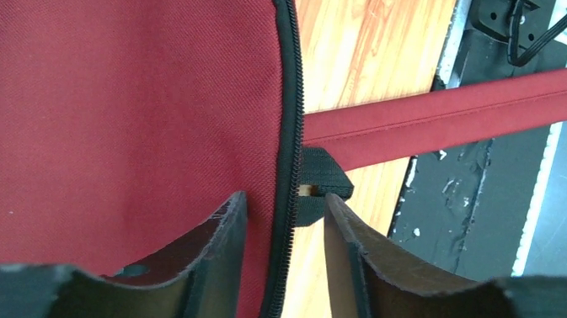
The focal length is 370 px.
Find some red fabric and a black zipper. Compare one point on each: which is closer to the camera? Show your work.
Red fabric: pixel (369, 134), depth ≈ 25.6 cm
Black zipper: pixel (287, 24), depth ≈ 14.8 cm
Depths: 14.8 < 25.6
Answer: black zipper
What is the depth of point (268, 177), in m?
0.147
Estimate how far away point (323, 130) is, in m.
0.248
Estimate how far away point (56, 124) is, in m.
0.182
